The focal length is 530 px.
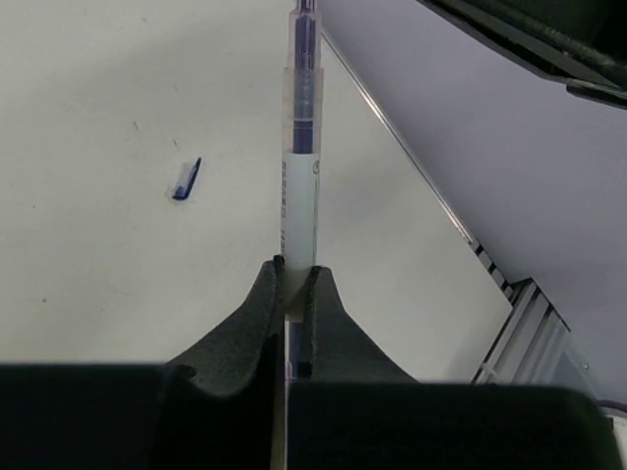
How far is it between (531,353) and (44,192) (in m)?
0.56

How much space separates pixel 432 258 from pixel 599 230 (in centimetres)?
20.7

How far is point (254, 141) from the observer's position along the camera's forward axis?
0.52 m

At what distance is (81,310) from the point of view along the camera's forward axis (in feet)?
1.22

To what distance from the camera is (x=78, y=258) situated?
383mm

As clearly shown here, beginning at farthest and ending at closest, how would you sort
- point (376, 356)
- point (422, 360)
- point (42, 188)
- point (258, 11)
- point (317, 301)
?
1. point (258, 11)
2. point (422, 360)
3. point (42, 188)
4. point (317, 301)
5. point (376, 356)

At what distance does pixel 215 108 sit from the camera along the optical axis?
504 mm

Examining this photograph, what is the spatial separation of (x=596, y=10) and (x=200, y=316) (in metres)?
0.36

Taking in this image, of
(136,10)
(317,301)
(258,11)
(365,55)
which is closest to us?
(317,301)

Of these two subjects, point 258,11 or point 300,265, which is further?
point 258,11

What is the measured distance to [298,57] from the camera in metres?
0.13

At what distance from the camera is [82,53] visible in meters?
0.44

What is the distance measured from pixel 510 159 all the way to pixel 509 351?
0.23 m

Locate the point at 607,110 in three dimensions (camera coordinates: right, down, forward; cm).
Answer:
(31.7, -13.4, 55.0)

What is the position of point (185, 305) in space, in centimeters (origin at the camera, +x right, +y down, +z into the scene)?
(-10.0, 5.5, 41.8)

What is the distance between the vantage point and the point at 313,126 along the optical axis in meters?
0.13

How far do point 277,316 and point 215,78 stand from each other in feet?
1.49

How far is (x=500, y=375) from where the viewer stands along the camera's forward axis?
0.60 metres

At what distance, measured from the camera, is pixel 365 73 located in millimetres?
698

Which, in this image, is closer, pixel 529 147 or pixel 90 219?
pixel 90 219

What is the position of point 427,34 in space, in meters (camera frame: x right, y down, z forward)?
(0.139, -0.244, 0.624)

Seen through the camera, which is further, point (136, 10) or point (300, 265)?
point (136, 10)

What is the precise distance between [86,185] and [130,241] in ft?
0.18
